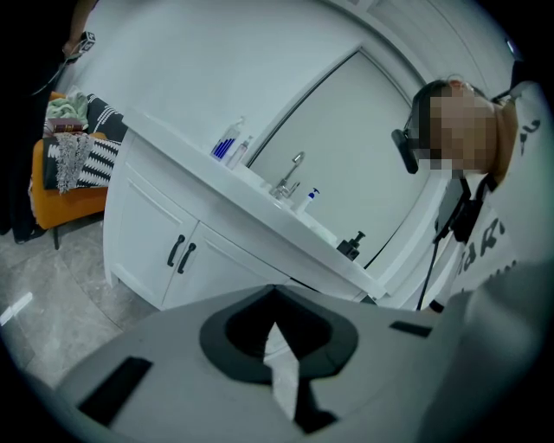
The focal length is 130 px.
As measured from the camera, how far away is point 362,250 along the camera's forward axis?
1.16m

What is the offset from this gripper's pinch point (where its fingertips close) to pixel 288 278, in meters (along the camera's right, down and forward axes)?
(0.029, 0.109, 0.245)

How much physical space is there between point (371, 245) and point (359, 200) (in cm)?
52.9

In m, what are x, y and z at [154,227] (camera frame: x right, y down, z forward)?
(-0.330, 0.017, 0.280)

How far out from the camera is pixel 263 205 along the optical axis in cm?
24.7

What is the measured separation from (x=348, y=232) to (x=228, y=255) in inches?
42.64

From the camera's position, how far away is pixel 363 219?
1049 millimetres

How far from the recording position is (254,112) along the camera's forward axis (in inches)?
23.35

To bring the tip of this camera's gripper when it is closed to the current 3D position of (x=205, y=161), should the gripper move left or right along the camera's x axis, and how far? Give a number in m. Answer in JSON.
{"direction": "left", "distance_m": 0.140}

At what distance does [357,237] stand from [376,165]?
861 mm

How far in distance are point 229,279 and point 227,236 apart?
136 millimetres

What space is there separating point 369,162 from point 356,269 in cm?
101.4

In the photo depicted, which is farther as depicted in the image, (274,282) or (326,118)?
(326,118)

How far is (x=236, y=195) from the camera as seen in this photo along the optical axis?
239mm

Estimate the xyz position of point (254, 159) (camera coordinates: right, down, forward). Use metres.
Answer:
(-0.142, -0.427, 0.838)

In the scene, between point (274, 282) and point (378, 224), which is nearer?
point (274, 282)

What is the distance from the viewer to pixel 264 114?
0.60 metres

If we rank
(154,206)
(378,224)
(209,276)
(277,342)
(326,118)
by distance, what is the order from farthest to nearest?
(378,224), (326,118), (277,342), (209,276), (154,206)

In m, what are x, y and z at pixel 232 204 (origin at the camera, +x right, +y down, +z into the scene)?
(-0.096, -0.038, 0.280)

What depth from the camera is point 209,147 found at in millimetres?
615

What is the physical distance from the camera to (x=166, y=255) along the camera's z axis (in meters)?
0.30

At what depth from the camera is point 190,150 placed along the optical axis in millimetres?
207

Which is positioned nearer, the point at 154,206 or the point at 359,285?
the point at 154,206

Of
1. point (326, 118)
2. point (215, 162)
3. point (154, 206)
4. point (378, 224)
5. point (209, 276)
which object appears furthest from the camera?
point (378, 224)

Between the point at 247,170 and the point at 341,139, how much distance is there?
2.466ft

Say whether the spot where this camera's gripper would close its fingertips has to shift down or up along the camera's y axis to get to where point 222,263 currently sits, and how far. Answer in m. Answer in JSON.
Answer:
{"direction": "down", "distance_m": 0.058}

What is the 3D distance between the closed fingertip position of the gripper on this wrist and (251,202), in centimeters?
17.1
